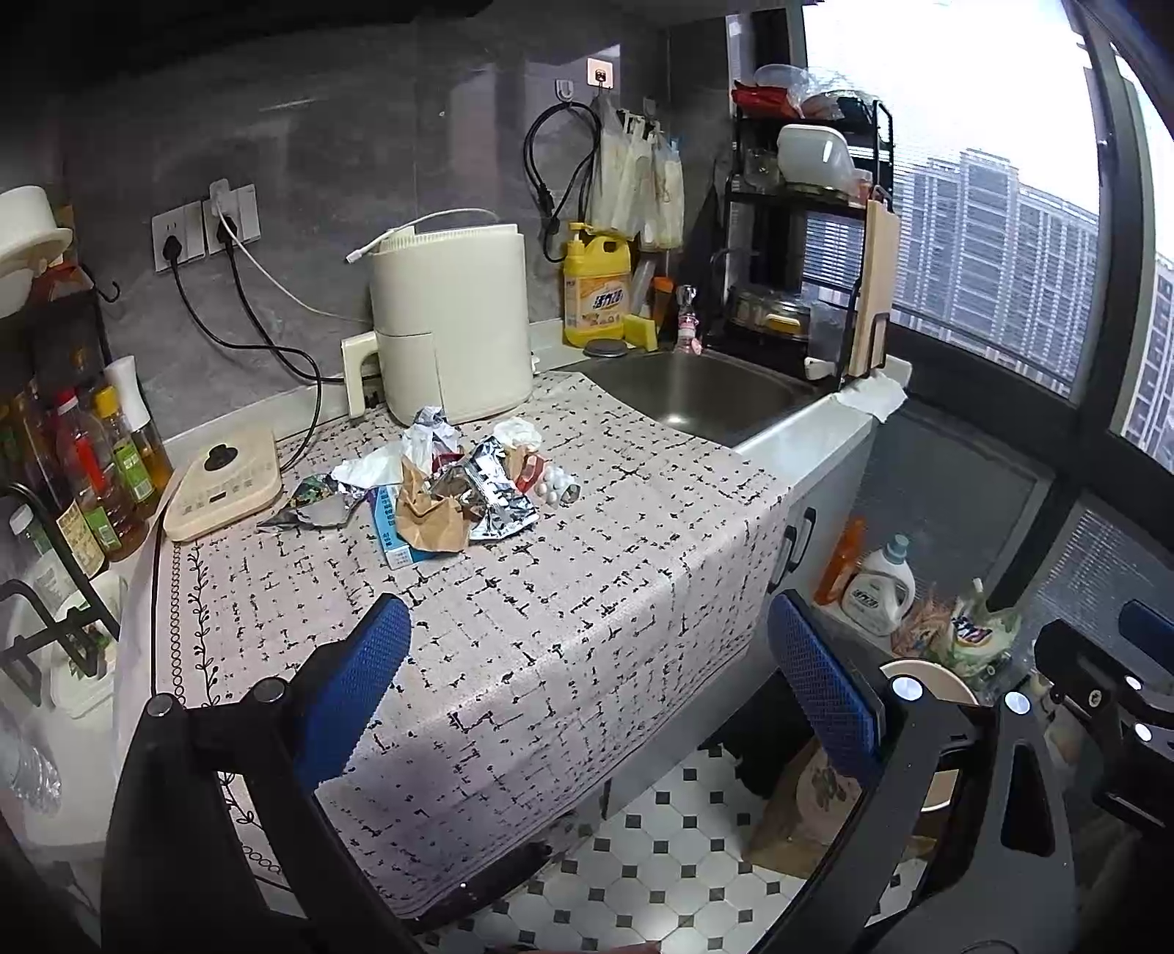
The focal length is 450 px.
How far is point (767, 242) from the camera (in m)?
0.883
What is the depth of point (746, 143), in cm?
69.7
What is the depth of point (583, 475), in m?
0.487
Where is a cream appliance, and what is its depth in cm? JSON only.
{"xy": [450, 336], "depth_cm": 51.3}
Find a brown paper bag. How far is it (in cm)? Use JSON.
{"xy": [430, 525], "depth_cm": 36.1}
